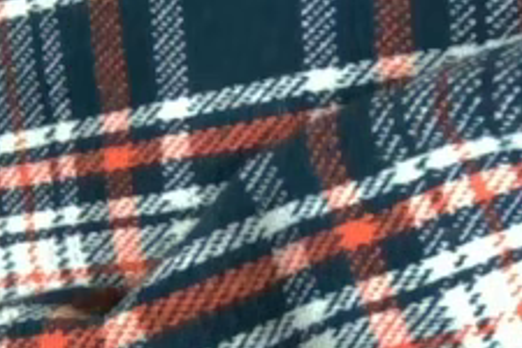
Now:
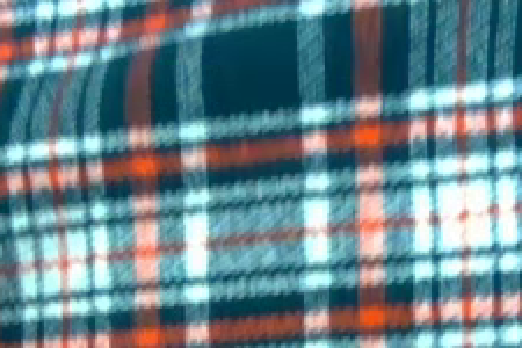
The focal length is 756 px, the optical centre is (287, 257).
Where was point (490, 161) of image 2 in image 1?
out of view
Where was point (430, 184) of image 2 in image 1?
out of view
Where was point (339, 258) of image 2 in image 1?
out of view
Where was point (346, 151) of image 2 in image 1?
out of view
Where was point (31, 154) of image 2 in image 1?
out of view
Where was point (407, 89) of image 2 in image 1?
out of view
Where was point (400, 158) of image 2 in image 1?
out of view
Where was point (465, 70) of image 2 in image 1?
out of view
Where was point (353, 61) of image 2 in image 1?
out of view
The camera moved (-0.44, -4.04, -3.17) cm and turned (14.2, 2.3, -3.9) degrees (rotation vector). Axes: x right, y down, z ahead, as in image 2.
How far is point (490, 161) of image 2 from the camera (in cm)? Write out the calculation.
In image 1: out of view, so can't triangulate
Depth by eye ≈ 15.8 cm
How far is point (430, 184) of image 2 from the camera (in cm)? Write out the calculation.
In image 1: out of view, so can't triangulate
Depth by eye ≈ 16.0 cm
